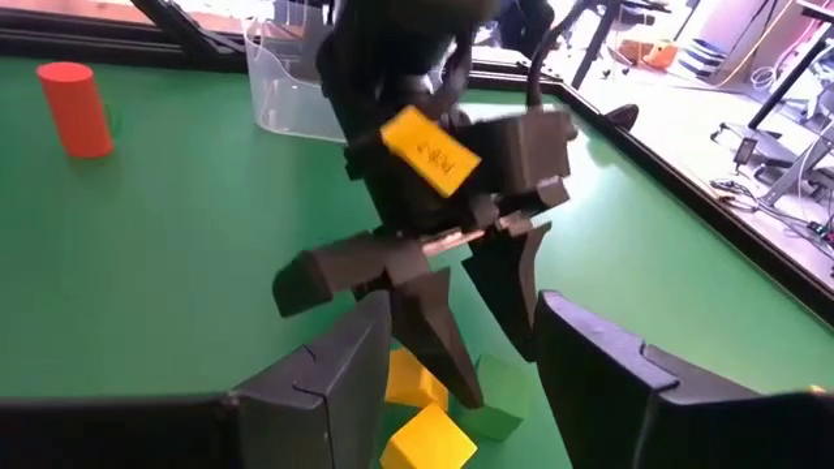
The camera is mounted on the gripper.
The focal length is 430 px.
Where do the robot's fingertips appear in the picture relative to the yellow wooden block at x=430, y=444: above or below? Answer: above
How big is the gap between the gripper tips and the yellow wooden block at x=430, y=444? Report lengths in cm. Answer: 11
